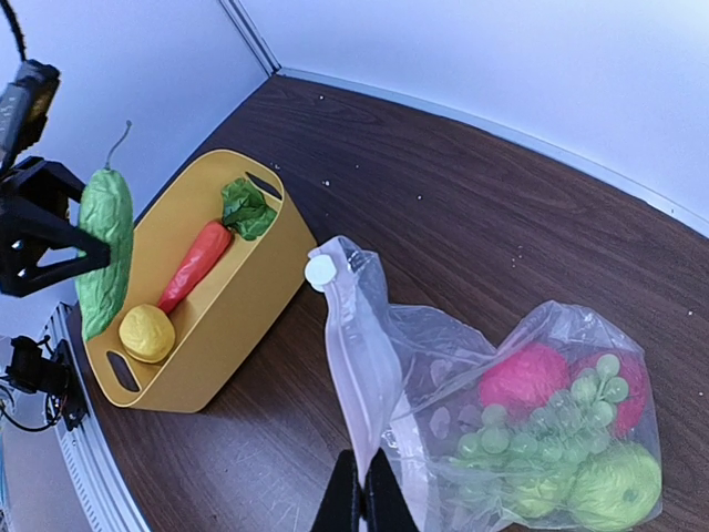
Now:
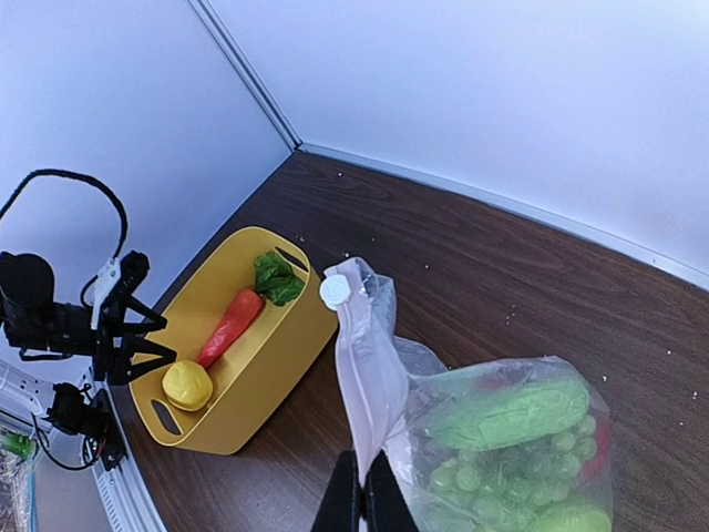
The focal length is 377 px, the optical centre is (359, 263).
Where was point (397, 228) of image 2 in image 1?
[385, 155]
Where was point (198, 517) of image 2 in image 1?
[163, 482]
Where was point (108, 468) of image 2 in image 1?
[70, 427]
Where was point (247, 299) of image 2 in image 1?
[213, 234]
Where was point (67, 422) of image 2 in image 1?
[25, 380]
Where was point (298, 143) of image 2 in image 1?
[276, 68]
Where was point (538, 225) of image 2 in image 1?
[547, 159]
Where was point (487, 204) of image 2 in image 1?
[489, 133]
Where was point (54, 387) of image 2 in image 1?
[12, 342]
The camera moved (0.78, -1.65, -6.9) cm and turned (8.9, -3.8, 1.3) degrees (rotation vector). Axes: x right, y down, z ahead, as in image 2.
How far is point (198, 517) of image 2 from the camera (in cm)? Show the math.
Same point in image 1: (163, 482)
Lens distortion: too large to triangulate
Estimated depth ≈ 42.2 cm
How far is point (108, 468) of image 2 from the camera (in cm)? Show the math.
Same point in image 1: (70, 427)
Lens distortion: too large to triangulate
Estimated depth ≈ 52.7 cm
